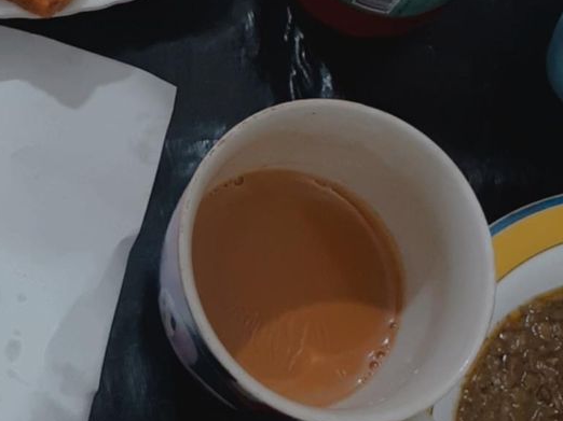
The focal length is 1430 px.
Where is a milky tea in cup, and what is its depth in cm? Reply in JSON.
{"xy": [296, 283], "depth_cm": 44.1}
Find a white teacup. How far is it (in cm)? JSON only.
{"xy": [429, 284], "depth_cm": 42.7}
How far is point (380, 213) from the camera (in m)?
0.442
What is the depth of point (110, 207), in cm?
47.4
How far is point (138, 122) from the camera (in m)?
0.481
